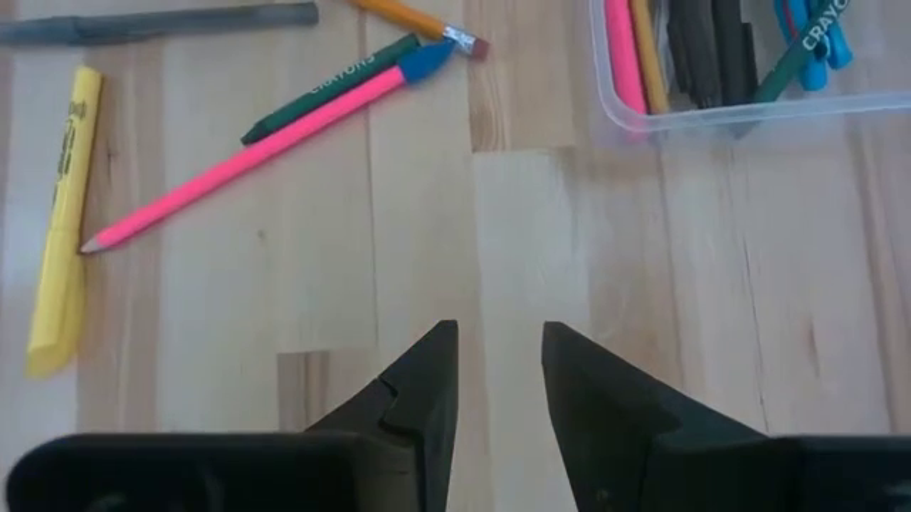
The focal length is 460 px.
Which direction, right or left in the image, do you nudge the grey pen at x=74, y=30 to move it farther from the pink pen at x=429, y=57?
left
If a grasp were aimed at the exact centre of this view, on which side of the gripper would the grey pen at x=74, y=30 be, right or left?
left
